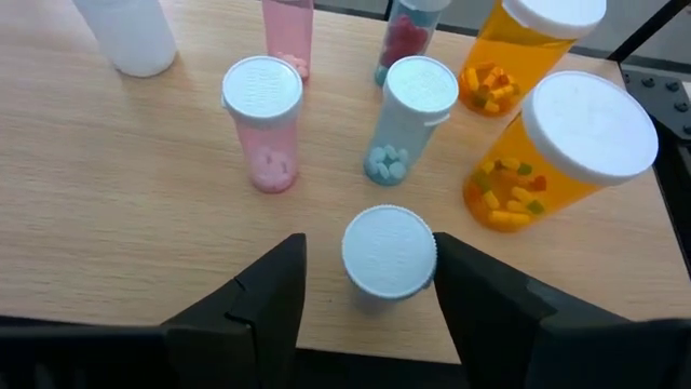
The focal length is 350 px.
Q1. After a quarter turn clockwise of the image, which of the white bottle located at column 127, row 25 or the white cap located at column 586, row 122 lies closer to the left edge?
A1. the white cap

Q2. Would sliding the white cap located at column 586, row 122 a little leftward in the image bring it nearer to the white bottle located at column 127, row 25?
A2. yes

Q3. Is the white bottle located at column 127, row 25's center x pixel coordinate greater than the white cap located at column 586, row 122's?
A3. no

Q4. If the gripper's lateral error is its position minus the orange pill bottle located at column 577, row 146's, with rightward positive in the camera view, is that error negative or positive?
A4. negative

